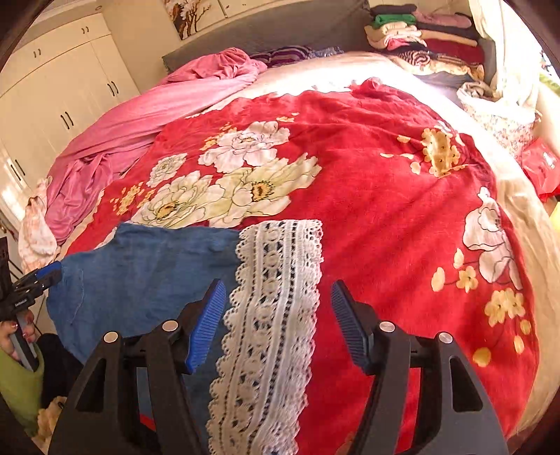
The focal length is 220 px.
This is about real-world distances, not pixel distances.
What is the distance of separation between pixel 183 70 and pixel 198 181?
1.113m

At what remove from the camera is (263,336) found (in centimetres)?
12.7

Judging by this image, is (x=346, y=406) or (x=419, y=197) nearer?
(x=346, y=406)

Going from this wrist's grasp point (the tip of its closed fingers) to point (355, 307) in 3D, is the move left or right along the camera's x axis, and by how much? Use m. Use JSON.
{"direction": "right", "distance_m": 0.033}

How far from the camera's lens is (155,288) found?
196 millimetres

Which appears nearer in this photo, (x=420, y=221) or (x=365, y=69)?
(x=420, y=221)

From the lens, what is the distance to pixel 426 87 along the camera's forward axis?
1.356ft

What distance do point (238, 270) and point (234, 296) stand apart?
0.022 metres

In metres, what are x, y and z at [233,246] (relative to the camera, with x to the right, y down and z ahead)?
(-0.037, 0.014, 0.179)

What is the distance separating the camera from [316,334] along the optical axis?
0.430ft

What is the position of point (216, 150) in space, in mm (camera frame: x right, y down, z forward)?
(-115, -147, 368)

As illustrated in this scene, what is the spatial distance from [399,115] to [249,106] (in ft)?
1.384

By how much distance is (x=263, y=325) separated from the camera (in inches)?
5.18

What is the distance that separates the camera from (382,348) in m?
0.064

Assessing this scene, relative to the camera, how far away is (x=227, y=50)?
101.4 centimetres

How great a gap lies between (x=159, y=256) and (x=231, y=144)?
250 millimetres

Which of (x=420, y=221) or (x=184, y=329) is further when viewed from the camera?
(x=420, y=221)

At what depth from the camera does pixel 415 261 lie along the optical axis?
0.454 ft

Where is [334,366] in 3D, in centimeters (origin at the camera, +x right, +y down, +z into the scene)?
(3.6, 8.7, 11.4)

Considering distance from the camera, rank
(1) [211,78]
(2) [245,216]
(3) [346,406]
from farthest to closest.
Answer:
1. (1) [211,78]
2. (2) [245,216]
3. (3) [346,406]

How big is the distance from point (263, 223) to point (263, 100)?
1.757 feet

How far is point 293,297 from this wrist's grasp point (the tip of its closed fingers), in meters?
0.013

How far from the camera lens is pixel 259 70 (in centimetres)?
118.7

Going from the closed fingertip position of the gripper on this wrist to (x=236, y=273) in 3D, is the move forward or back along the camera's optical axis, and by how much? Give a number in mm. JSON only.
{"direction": "forward", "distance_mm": 40}

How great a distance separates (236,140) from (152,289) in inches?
11.88

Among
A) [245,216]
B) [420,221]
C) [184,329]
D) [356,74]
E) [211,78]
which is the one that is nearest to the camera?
[184,329]

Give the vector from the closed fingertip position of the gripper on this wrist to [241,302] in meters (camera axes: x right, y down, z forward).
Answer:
(-0.028, 0.018, 0.023)
